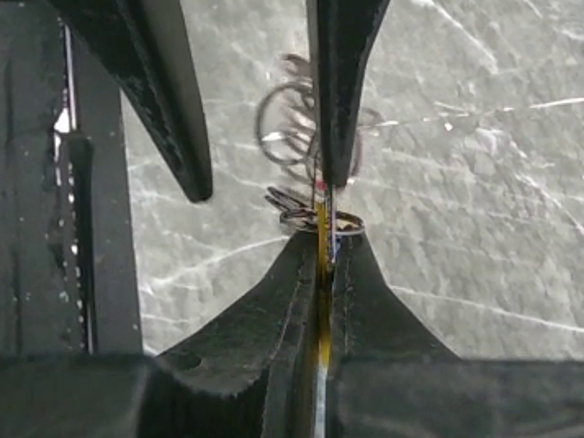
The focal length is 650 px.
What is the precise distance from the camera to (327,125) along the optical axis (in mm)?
131

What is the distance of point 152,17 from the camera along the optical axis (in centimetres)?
10.9

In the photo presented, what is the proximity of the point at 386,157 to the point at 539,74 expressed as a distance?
0.529 feet

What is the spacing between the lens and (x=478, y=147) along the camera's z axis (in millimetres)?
513

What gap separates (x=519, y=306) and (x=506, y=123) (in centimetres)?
15.1

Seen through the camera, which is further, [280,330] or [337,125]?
[337,125]

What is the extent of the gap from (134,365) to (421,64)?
0.527 m

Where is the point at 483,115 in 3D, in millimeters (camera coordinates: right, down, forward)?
(160, -86, 522)

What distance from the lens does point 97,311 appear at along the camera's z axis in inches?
18.46

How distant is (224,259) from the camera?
479 mm

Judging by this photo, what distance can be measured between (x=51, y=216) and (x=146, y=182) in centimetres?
7.0

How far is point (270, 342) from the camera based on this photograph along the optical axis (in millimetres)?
85

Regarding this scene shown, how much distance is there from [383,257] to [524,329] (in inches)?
4.67

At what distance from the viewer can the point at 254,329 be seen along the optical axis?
0.090 metres

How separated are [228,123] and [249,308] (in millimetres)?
419

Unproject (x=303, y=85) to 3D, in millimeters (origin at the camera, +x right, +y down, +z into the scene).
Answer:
(9, -108, 517)

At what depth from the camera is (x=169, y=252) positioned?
47.9 centimetres

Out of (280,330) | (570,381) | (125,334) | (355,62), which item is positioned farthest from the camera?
(125,334)

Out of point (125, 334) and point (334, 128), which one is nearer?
point (334, 128)

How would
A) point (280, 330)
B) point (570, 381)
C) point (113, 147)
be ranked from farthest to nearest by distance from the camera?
point (113, 147) → point (280, 330) → point (570, 381)

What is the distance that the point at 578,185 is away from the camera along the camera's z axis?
0.510 m

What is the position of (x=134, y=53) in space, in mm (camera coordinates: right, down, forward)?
(-27, -28, 111)

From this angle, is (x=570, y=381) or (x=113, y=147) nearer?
(x=570, y=381)
